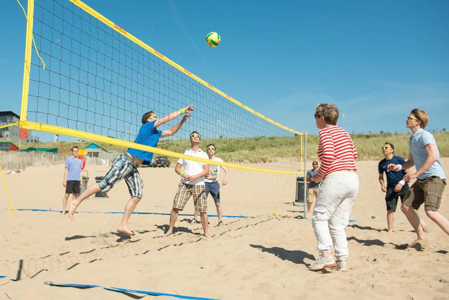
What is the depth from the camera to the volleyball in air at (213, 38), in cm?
561.3
